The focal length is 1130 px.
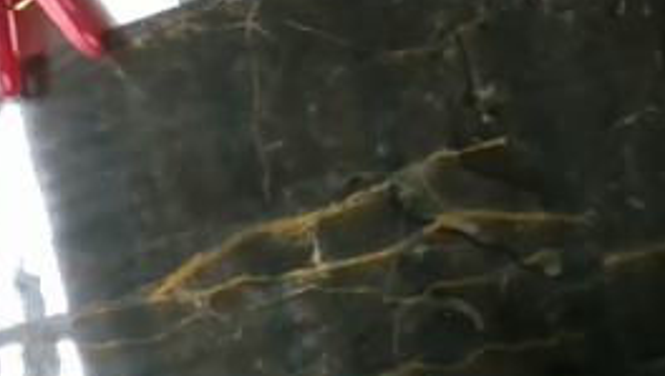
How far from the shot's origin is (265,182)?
0.996ft

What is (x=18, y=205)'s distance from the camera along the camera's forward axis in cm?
32.2

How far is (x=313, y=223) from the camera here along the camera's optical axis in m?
0.300

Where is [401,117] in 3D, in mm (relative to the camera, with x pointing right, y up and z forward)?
(18, 18, 294)

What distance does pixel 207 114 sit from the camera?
1.010ft

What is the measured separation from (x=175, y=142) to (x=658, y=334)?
13.6cm

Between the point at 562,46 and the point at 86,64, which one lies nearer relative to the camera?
the point at 562,46

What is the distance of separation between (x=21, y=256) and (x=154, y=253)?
0.129ft

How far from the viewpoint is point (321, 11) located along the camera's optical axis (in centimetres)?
30.0

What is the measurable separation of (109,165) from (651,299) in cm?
14.8

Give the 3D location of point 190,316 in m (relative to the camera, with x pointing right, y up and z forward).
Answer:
(-0.038, -0.034, 0.309)

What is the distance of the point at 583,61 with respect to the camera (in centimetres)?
28.2

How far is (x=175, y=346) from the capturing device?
1.017 ft

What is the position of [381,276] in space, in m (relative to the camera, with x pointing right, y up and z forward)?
(0.013, -0.023, 0.296)

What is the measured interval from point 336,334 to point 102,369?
0.218 ft

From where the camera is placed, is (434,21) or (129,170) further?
(129,170)

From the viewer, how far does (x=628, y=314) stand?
28.0 centimetres

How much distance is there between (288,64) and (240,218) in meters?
0.043

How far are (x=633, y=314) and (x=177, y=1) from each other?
0.479 ft

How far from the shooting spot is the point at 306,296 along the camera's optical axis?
0.301 metres

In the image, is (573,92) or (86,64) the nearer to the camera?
(573,92)
